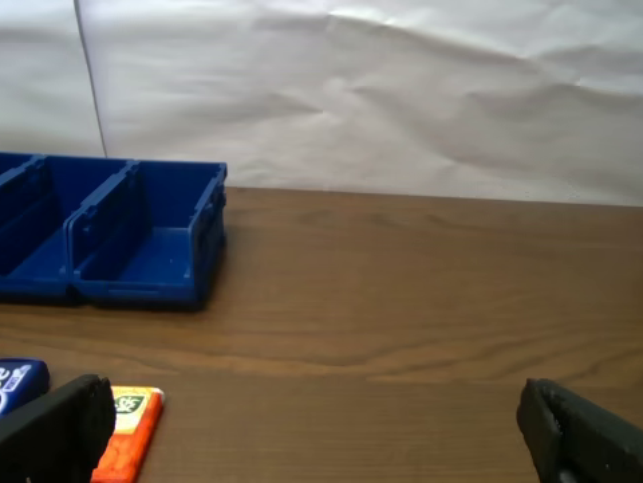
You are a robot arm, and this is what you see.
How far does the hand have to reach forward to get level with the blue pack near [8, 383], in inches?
4.7
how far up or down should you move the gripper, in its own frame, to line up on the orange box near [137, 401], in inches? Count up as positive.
-5.6
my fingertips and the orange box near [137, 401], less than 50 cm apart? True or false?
True.
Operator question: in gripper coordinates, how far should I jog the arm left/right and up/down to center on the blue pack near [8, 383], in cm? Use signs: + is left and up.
[+19.6, -12.9]
